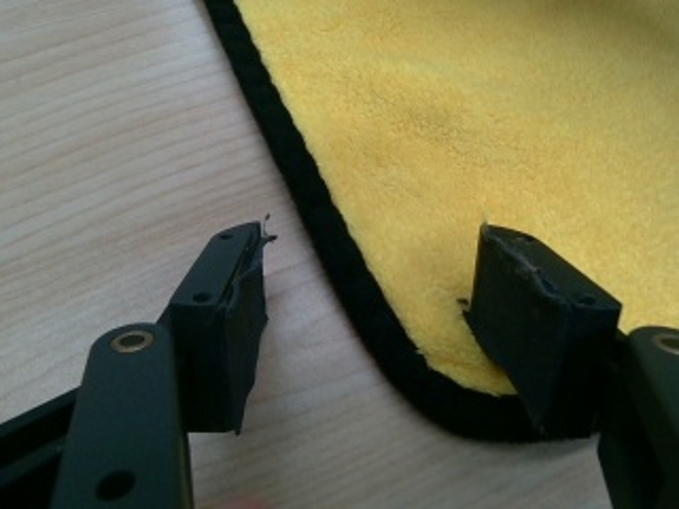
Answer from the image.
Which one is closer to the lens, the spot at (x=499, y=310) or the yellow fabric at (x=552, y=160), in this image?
The spot at (x=499, y=310).
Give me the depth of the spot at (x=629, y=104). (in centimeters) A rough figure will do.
15 cm.
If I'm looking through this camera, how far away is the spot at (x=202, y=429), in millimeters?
73 mm.
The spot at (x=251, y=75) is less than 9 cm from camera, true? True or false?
False.
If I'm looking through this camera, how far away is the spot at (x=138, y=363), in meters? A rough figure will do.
0.06 m.
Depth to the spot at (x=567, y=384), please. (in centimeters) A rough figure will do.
7 cm.
